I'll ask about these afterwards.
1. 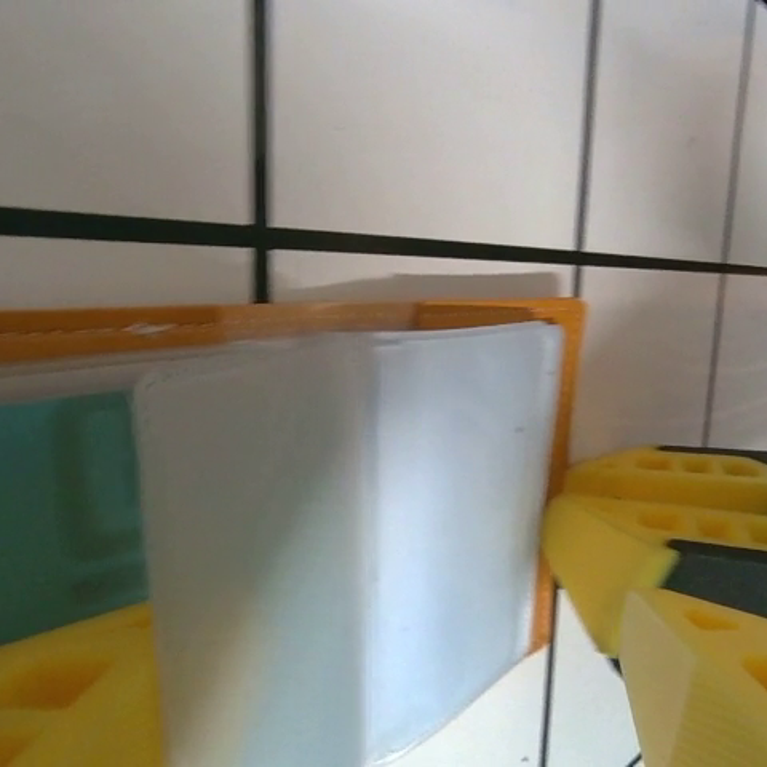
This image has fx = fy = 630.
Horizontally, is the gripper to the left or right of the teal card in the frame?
right
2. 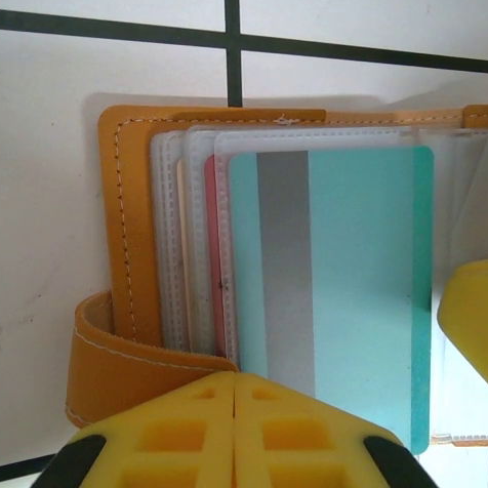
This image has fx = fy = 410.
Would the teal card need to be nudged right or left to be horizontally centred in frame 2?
left
